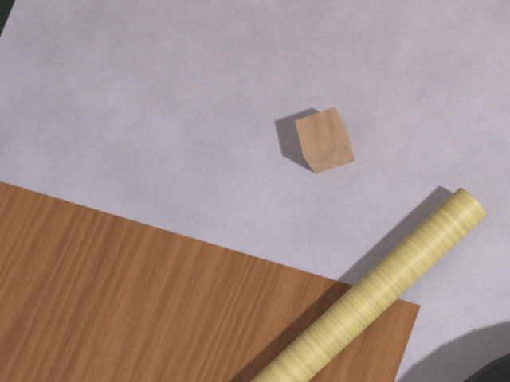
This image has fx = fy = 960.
Judging from the image, how far is the spot at pixel (343, 317) from the block located at (324, 140) in inches? Answer in JSON. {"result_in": 4.9}
Tell me the distance from the camera to the block located at (324, 140). (Unit: inches) Answer in JSON. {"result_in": 25.8}
Find the depth of the spot at pixel (9, 79). (Unit: inches) Answer in JSON. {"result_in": 32.3}
What depth does the camera see the spot at pixel (312, 301) at in inches? Answer in JSON. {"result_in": 25.3}
Report the depth value at the spot at pixel (422, 255). (Unit: inches) Answer in JSON. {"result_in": 23.8}
The spot at pixel (448, 257) — depth in inches? Answer in JSON. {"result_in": 24.6}
